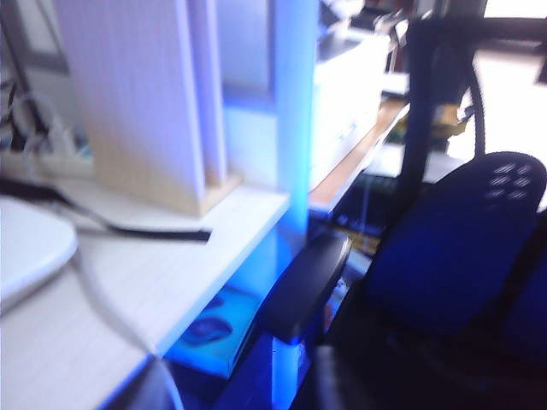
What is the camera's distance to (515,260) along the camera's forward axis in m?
0.655

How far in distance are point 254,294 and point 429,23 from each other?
24.49 inches

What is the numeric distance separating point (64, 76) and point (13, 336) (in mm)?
541

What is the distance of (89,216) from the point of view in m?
0.575

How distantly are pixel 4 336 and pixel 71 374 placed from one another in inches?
3.61

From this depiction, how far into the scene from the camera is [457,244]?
0.653 metres

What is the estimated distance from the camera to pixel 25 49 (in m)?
0.764

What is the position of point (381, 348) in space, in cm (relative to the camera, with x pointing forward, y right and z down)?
(72.1, 18.6, 26.3)

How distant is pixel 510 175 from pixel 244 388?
61.3 centimetres

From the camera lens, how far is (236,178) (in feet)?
2.151

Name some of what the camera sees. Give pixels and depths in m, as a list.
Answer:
- armrest (304,287): 0.592 m

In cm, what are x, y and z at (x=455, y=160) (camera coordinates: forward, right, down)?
(132.3, 59.2, -15.6)

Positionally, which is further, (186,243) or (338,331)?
(338,331)

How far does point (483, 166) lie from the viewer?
0.620 metres

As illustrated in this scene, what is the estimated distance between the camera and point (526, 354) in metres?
0.676

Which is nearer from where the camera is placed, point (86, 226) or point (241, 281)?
point (86, 226)

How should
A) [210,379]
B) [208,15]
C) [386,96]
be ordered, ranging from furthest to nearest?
[386,96] > [210,379] > [208,15]

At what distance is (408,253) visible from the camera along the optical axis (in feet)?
2.239
